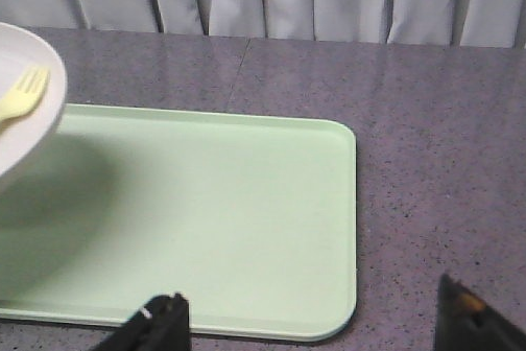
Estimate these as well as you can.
| the plate at column 2, row 48 vs the fork nearest fingers | the fork |
| fingertip plane to the light-green tray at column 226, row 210 | 11.9 inches |
| the light-green tray left-right relation to gripper | left |
